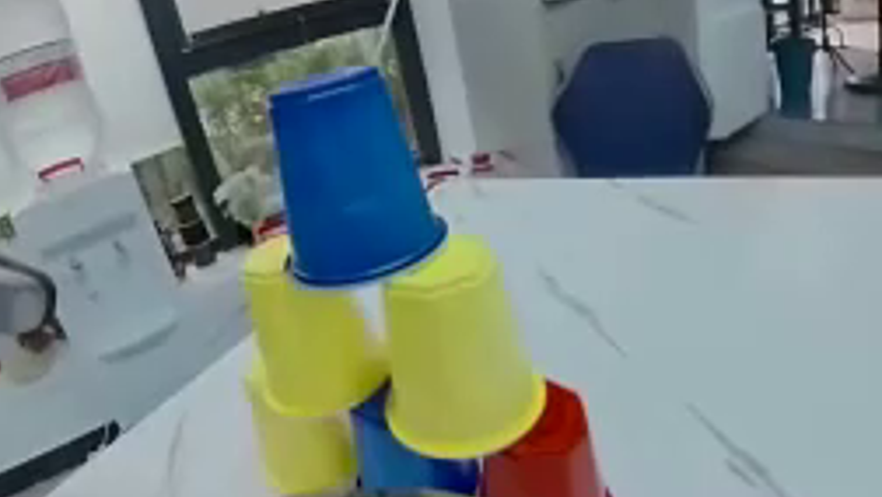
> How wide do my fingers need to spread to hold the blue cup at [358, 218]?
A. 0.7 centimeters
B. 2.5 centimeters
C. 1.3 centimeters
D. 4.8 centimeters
D
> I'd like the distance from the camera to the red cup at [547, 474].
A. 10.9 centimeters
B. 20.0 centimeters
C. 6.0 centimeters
B
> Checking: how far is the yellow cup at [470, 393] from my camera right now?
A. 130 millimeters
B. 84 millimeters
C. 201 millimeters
C
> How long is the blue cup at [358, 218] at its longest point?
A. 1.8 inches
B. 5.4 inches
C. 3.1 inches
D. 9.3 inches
C
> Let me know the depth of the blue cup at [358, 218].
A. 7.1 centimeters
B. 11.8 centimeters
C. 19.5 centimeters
C
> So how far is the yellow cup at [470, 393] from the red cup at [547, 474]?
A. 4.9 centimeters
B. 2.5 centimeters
A
